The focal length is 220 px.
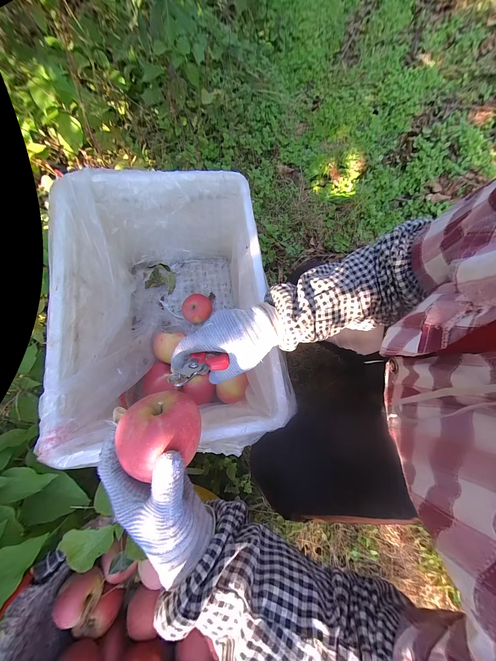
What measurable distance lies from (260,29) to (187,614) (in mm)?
1890

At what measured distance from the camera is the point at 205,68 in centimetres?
73.1

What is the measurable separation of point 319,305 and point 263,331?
9.0 centimetres

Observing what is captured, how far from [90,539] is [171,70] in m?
1.100

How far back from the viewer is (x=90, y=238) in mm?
417

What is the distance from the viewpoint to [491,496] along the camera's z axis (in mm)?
135

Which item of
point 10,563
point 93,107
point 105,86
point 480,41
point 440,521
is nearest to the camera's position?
point 440,521

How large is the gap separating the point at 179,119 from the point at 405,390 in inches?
39.01

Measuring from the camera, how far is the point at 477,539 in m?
0.133

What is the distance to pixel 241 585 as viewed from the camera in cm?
18.7

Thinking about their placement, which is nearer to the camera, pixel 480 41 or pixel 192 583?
pixel 192 583

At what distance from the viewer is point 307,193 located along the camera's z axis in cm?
79.3

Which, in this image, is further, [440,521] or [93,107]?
[93,107]

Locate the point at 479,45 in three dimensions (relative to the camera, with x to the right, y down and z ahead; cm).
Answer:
(110.9, -136.5, 103.4)

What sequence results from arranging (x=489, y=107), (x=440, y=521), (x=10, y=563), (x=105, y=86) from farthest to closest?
(x=489, y=107)
(x=105, y=86)
(x=10, y=563)
(x=440, y=521)

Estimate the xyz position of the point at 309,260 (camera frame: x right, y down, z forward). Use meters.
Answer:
(0.206, -0.234, 0.722)

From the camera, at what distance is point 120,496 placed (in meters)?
0.200

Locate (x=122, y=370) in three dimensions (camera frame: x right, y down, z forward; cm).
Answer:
(-24.2, 7.8, 41.6)

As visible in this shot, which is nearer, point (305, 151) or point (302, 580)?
point (302, 580)

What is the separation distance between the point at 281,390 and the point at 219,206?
42.3 cm

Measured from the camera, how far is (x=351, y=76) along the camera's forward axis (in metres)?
1.006

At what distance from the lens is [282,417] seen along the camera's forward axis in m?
0.328

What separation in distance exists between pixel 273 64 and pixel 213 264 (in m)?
1.153
